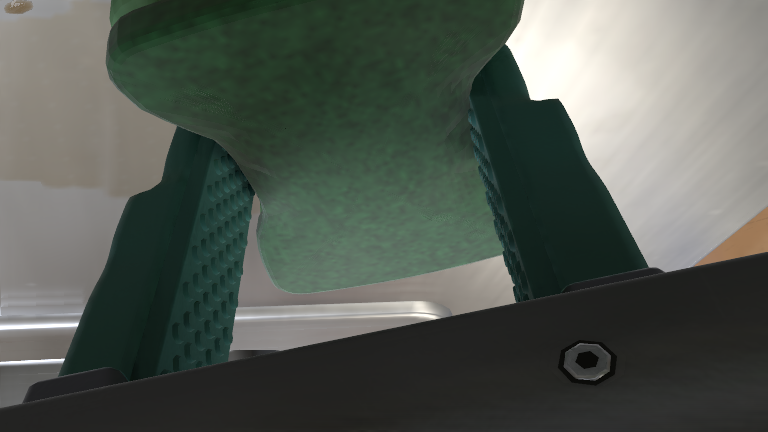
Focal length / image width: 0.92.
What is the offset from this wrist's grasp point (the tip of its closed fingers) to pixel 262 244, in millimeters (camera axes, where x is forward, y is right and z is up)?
(9, -20, -28)

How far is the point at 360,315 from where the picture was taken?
0.271 metres

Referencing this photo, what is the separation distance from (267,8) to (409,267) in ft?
0.291

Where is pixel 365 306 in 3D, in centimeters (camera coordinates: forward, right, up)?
(27.0, -0.7, -3.5)

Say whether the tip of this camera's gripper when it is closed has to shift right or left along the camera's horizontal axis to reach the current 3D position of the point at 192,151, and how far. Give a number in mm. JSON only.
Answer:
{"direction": "left", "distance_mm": 28}

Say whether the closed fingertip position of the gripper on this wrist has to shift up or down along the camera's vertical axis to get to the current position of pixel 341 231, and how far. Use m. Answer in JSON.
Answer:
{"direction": "down", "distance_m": 0.025}

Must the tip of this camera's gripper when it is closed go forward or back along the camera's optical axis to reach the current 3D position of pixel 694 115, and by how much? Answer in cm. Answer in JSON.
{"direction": "forward", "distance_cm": 4.1}

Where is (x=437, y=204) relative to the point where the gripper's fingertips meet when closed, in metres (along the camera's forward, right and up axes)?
(0.000, 0.019, -0.019)

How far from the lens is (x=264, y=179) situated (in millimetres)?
138

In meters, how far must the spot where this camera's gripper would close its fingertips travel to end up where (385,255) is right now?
0.036

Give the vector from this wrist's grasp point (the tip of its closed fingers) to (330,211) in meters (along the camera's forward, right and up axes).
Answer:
(-0.003, -0.004, -0.021)

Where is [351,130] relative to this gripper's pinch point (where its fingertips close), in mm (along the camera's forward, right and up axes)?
(-26, 2, -7)

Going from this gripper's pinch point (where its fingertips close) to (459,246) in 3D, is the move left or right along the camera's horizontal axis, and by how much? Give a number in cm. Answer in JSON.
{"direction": "right", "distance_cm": 2.5}

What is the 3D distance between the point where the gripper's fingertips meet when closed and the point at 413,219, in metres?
0.027

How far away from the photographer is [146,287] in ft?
0.335

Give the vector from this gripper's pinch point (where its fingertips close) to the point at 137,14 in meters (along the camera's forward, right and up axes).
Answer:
(-0.047, -0.029, 0.008)

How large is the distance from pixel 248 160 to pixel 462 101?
0.041 m

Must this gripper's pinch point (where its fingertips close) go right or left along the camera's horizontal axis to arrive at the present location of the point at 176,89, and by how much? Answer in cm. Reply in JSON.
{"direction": "left", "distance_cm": 2.5}

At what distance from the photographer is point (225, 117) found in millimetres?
118
